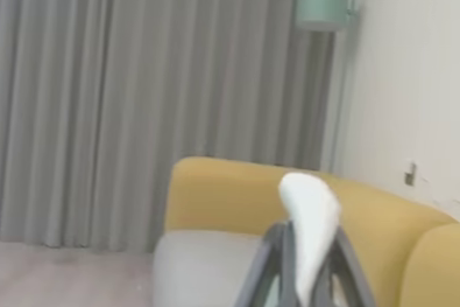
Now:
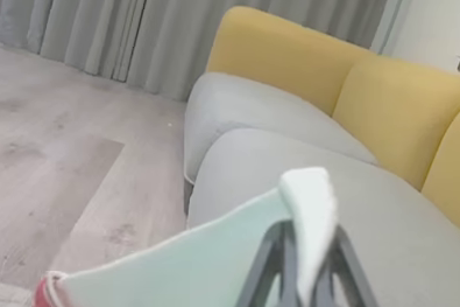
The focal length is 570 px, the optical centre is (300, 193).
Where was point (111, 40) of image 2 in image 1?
[68, 210]
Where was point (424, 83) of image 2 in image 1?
[374, 219]
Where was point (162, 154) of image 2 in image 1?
out of view
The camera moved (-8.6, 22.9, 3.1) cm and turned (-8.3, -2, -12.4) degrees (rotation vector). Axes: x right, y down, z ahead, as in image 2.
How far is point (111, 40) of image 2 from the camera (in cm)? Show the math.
Match in image 1: (68, 210)
Lens distortion: small
Corrected for the turn = (68, 210) rotated by (8.3, 2, 12.4) degrees = (99, 80)
Parallax in y = 80 − 40 = 40 px
Pixels from centre = 80 − 193 = -113 px
Depth = (focal length × move down − pixels from centre × move ahead) ÷ parallax = (570 × 22.9 − (-113) × 3.1) ÷ 40 = (13053 − (-350.3)) ÷ 40 = 13403.3 ÷ 40 = 335.1 cm
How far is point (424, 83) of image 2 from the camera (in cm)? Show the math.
Match in image 1: (374, 219)
Lens distortion: small
Corrected for the turn = (374, 219) rotated by (8.3, 2, 12.4) degrees = (396, 154)
Parallax in y = 154 − 83 = 71 px
Pixels from centre = 154 − 193 = -39 px
Depth = (focal length × move down − pixels from centre × move ahead) ÷ parallax = (570 × 22.9 − (-39) × 3.1) ÷ 71 = (13053 − (-120.9)) ÷ 71 = 13173.9 ÷ 71 = 185.5 cm
